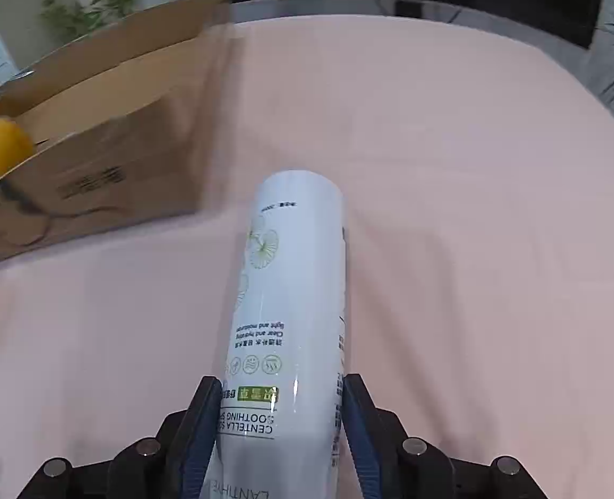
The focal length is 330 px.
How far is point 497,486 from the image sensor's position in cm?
5.3

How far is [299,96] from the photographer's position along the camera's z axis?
0.849ft

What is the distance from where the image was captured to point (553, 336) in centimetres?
13.5

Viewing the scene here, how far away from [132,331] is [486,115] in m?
0.310

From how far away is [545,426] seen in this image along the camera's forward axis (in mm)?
110

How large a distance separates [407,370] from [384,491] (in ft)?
0.259

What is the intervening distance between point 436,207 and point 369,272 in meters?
0.062

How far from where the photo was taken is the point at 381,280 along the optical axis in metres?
0.158

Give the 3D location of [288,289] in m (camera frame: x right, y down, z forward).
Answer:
(-0.007, 0.014, 0.118)

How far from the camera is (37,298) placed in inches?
6.41

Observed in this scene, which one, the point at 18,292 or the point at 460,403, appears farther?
the point at 18,292

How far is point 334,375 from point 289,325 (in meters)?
0.023

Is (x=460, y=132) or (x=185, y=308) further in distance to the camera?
(x=460, y=132)

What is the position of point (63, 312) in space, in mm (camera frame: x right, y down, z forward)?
(-146, 33, 156)

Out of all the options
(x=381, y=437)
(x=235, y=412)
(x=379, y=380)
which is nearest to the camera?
(x=381, y=437)

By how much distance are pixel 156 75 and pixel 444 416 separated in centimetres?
43.2

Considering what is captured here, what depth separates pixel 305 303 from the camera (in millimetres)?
117

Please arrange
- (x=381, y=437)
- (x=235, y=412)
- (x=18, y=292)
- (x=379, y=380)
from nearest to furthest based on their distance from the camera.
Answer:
(x=381, y=437)
(x=235, y=412)
(x=379, y=380)
(x=18, y=292)

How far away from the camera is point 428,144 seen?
21.6cm

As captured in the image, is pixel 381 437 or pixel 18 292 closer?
pixel 381 437

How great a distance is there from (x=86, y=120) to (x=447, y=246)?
379 mm

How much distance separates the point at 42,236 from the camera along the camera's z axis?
178 millimetres

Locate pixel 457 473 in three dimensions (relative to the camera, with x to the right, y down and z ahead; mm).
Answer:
(40, 55, 64)
